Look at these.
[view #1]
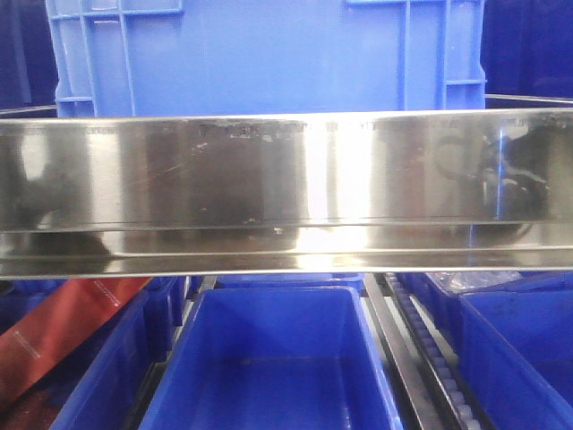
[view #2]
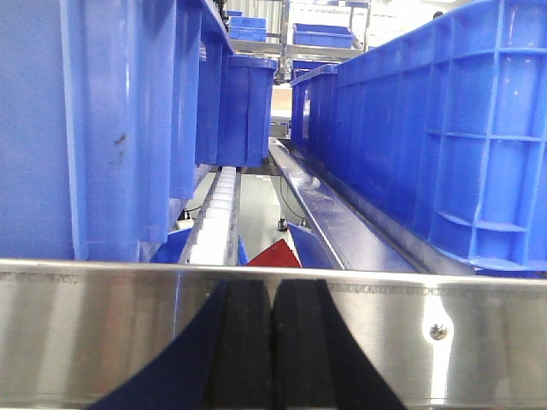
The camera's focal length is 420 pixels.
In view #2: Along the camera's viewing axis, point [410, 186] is thirty-five centimetres out.
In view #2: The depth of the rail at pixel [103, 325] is twenty centimetres.
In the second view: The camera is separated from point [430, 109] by thirty-one centimetres.
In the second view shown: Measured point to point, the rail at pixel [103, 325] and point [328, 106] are forty-nine centimetres apart.
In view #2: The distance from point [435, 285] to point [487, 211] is ten centimetres.
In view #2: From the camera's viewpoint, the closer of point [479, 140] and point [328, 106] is point [479, 140].
